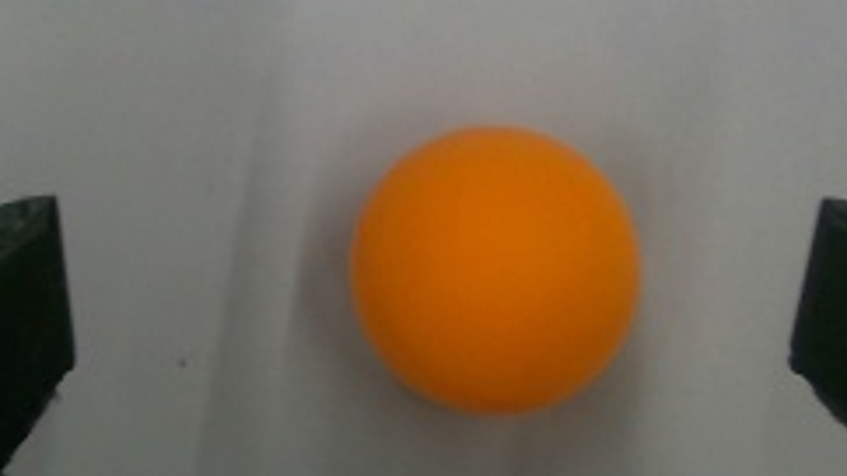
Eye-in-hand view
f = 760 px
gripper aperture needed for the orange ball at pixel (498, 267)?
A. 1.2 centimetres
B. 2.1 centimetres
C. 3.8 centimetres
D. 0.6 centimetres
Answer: C
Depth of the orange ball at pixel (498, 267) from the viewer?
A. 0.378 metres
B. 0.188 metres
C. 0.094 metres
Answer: C
